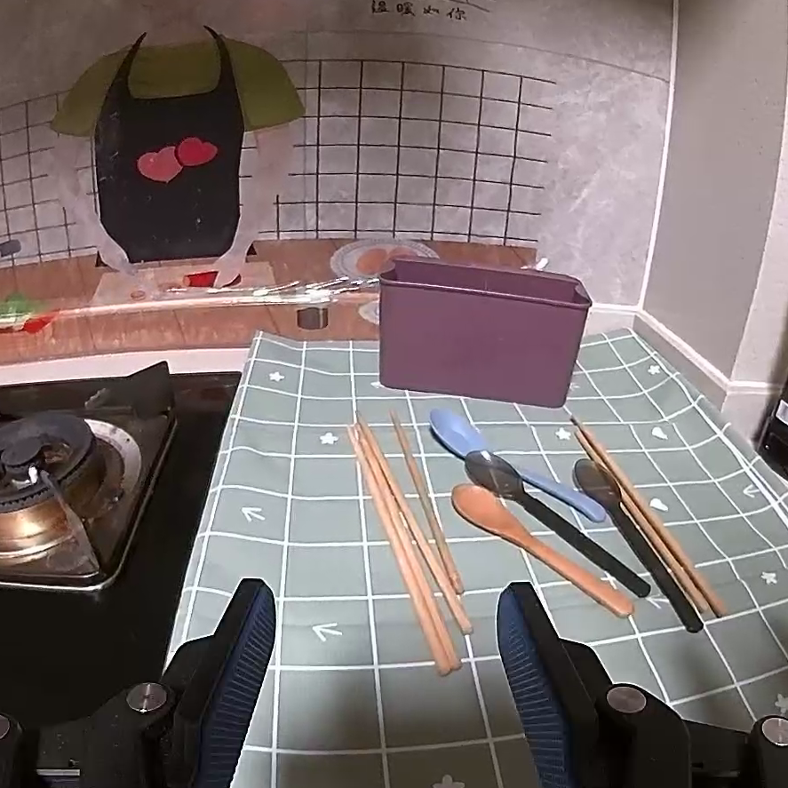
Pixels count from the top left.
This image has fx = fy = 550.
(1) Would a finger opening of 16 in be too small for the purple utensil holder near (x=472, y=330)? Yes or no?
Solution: no
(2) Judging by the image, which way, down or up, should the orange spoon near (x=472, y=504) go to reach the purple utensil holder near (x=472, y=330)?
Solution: up
